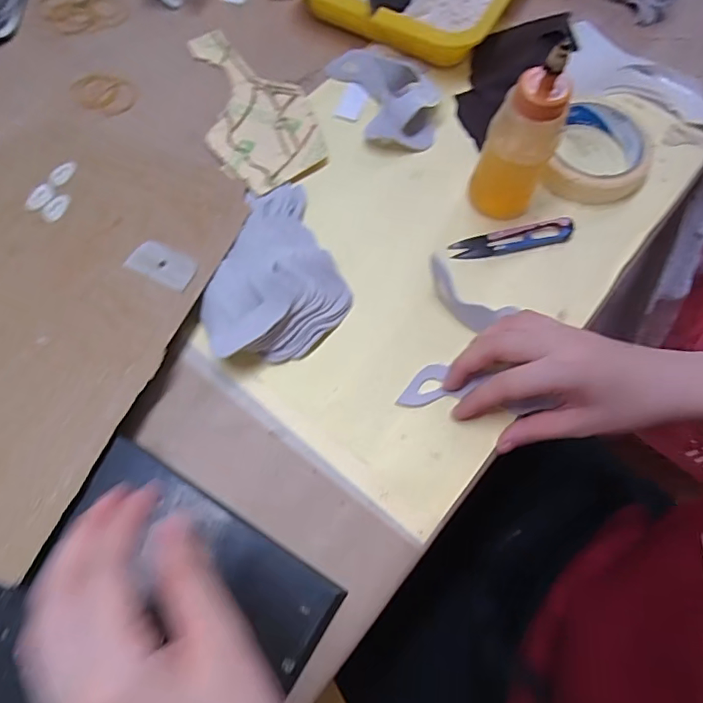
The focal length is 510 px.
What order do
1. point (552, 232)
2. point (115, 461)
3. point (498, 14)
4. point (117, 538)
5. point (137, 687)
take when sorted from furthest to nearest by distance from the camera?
point (498, 14), point (552, 232), point (115, 461), point (117, 538), point (137, 687)

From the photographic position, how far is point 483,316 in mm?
379

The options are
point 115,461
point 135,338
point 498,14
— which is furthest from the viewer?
point 498,14

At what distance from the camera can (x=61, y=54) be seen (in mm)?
478

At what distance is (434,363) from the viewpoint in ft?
1.249

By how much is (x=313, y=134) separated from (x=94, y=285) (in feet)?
0.744

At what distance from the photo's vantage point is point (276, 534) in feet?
1.080

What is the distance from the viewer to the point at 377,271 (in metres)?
0.402

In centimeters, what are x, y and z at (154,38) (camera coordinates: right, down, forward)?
(-19.3, -30.8, 48.8)

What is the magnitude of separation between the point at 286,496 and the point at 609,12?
56.4 centimetres

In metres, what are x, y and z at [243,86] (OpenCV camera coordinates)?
(-0.102, -0.250, 0.471)

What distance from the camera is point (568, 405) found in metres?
0.336

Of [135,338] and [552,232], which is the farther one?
[552,232]

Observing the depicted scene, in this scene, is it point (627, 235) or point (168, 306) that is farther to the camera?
point (627, 235)

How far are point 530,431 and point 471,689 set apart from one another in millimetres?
278

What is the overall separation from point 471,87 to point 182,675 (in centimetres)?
50.1

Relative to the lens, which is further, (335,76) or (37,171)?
(335,76)

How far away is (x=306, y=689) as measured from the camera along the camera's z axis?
299 mm

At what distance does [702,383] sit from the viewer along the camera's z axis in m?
0.326

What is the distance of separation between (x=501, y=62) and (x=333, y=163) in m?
0.188

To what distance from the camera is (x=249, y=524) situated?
331mm

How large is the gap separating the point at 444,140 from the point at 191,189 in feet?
0.734

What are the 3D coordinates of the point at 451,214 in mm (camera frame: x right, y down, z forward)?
(83, -114, 421)
